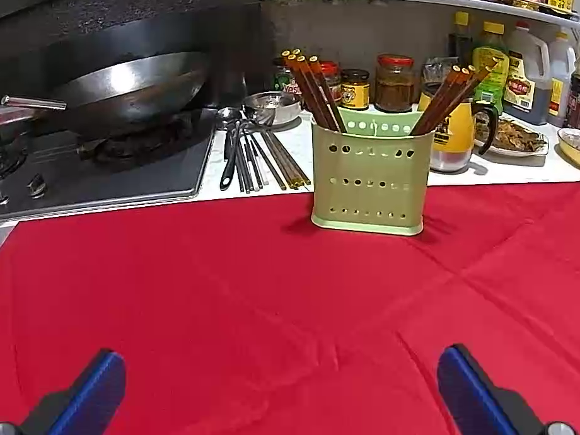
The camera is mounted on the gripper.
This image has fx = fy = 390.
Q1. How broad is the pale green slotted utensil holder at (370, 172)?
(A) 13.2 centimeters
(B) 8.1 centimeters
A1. (A)

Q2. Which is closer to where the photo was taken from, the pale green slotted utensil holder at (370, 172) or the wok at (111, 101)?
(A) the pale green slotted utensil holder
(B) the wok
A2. (A)

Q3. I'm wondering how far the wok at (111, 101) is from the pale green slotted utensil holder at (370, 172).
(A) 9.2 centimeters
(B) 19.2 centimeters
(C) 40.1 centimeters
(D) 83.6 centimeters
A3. (C)

